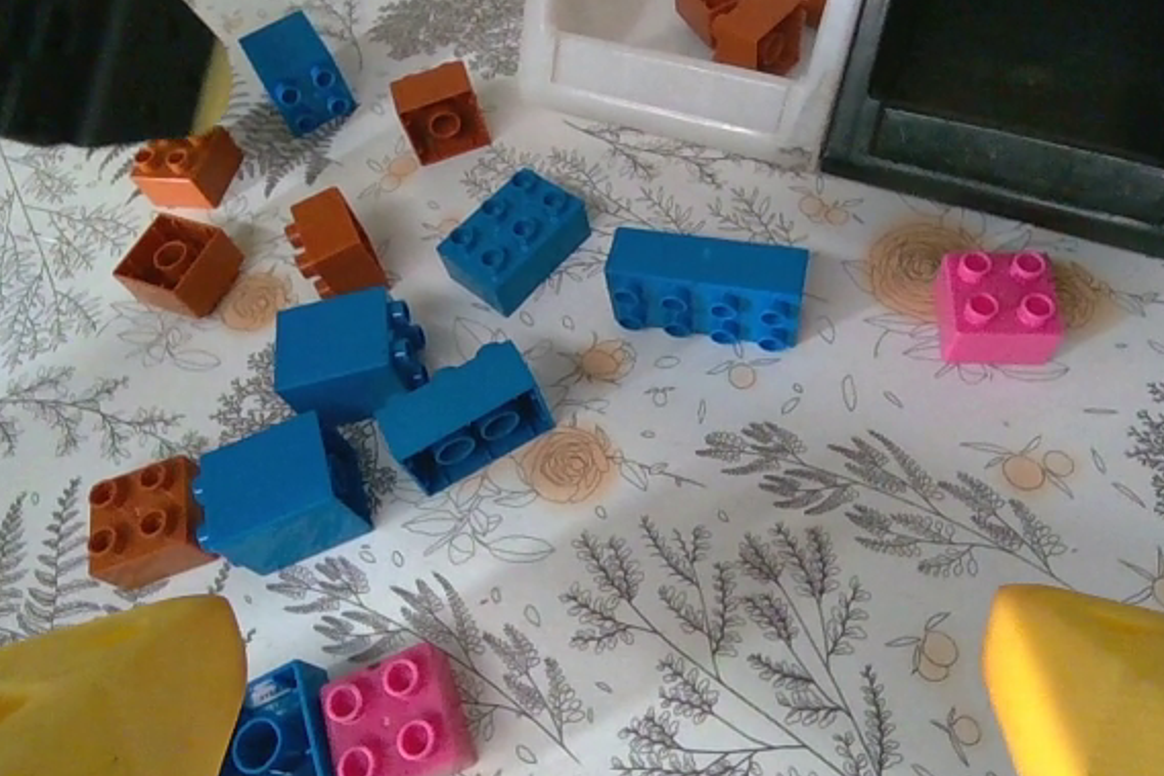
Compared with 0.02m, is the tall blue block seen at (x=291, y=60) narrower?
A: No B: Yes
A: No
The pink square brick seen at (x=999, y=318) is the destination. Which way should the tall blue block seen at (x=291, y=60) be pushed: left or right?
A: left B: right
B: right
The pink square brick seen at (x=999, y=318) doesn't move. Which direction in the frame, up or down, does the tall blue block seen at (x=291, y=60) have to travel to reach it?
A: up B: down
B: down
